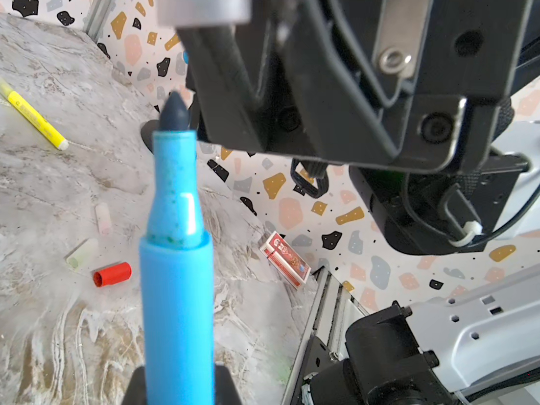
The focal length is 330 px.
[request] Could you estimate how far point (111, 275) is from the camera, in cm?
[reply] About 31 centimetres.
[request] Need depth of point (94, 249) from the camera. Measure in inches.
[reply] About 13 inches.
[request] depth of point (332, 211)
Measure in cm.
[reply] About 69 centimetres.
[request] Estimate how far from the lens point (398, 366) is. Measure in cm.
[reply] About 35 centimetres.
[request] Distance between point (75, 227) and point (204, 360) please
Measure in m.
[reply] About 0.33 metres.
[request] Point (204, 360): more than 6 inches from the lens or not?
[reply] No.
